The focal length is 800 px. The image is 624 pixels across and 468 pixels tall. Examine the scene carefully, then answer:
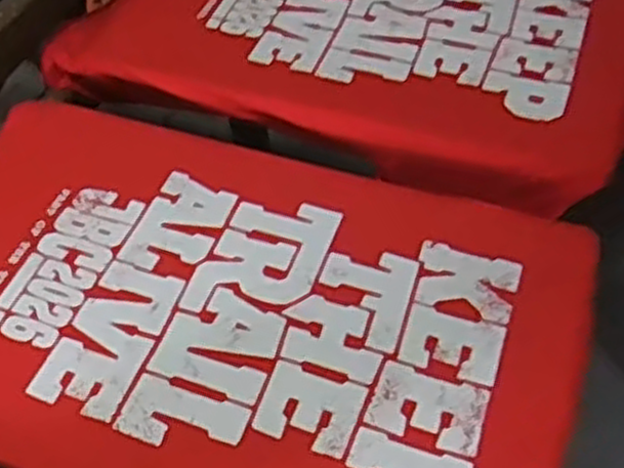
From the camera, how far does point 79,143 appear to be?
833 mm

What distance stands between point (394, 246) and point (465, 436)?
0.201m

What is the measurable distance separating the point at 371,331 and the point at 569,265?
7.21 inches

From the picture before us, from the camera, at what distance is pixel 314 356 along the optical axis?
66.7 centimetres

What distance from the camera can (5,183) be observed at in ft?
2.642

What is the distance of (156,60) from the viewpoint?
95.0cm

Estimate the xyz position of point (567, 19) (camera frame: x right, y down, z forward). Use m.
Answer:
(0.297, -0.250, 1.003)

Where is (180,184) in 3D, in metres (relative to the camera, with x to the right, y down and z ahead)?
(-0.133, -0.049, 0.800)

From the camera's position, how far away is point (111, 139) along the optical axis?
0.841m

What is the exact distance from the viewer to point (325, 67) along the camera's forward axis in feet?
3.072

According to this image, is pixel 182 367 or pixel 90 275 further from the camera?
pixel 90 275

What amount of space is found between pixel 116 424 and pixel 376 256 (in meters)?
0.281

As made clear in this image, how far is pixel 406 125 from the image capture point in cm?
89.3

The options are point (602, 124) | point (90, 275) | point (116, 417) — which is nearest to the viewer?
point (116, 417)

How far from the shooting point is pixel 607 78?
0.898m

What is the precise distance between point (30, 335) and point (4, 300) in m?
0.050

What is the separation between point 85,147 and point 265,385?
1.138 feet

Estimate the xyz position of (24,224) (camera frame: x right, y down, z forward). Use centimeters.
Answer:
(-28.2, -0.9, 76.0)

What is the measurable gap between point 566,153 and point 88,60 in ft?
1.805

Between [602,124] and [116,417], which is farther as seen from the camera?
[602,124]

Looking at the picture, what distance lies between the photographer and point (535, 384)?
64.7cm

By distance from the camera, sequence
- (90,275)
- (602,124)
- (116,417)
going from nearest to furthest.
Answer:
1. (116,417)
2. (90,275)
3. (602,124)

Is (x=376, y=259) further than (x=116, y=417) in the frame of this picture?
Yes
